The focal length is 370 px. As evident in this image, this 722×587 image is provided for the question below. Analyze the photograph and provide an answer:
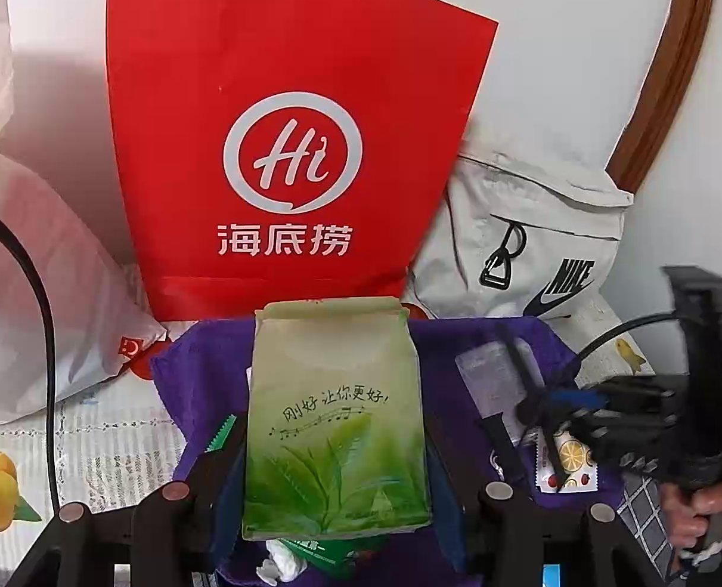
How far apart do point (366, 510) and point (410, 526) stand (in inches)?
0.54

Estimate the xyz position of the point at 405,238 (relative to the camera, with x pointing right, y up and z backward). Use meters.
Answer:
(0.035, 0.044, -0.285)

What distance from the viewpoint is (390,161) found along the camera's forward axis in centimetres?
23.2

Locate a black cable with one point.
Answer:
(49, 330)

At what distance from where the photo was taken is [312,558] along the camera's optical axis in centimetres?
16.5

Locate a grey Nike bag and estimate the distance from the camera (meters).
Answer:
(533,247), 0.325 meters

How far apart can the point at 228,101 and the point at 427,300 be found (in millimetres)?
266

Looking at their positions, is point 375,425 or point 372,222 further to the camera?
point 372,222

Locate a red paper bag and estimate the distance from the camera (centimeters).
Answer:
(295, 140), 20.4 centimeters

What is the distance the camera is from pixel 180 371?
23.5 cm

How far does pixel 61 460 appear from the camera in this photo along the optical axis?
17.7 cm

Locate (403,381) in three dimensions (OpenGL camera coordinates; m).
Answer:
(0.013, -0.027, -0.109)

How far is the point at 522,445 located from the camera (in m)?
0.278

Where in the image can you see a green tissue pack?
(337,420)

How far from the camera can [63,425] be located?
195mm

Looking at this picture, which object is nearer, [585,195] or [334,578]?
[334,578]

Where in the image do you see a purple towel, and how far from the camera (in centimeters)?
[211,379], 23.4 centimeters

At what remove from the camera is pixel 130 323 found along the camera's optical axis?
0.258 metres

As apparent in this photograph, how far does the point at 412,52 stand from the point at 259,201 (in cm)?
13.6

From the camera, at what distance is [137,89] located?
15.2 centimetres

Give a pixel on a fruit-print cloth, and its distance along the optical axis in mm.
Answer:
(45,480), 161 mm

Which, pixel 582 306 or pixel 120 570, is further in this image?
pixel 582 306

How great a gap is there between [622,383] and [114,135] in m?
0.378
